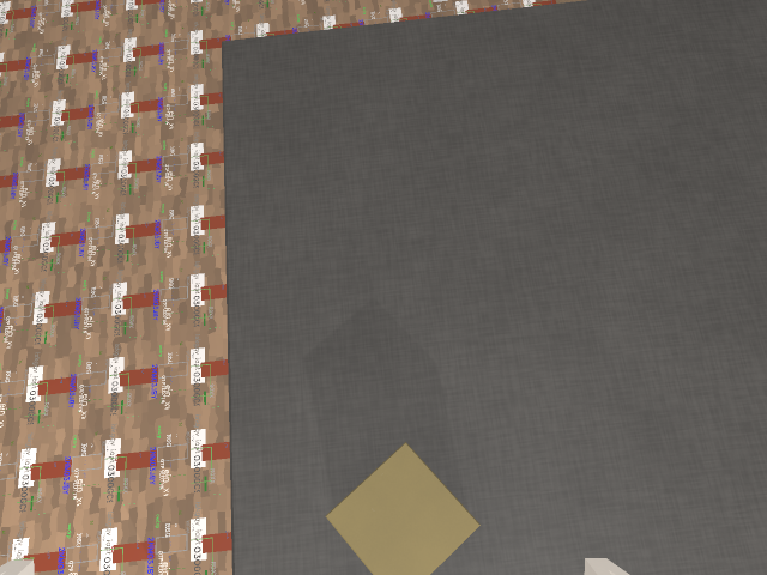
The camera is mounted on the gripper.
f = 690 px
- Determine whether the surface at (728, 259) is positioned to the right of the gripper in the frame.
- Yes
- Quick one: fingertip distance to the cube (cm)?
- 22.7 cm
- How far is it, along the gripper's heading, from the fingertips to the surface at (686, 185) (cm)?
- 34.6 cm
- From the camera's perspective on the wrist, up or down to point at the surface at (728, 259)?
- Up
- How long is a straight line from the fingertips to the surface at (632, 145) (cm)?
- 43.8 cm
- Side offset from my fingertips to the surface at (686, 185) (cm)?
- Right 23.7 cm
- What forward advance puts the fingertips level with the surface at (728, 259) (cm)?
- 32.1 cm
